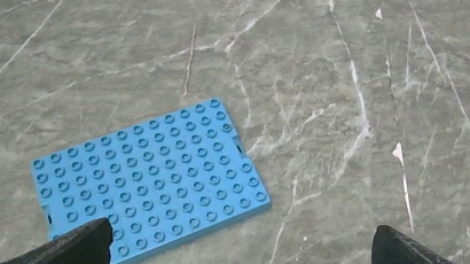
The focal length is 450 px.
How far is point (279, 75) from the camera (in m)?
0.498
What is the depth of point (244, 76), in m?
0.496
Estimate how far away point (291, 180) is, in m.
0.439
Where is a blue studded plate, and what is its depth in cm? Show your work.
Location: (172, 177)
Edges: (48, 223), (246, 156)
Size in pixels = √((246 - 48)² + (223 - 156)²) = 209 px
Actual size ≈ 18.7 cm
Distance from the camera = focal length · actual size / size in pixels = 450 · 18.7 / 209 = 40.3 cm
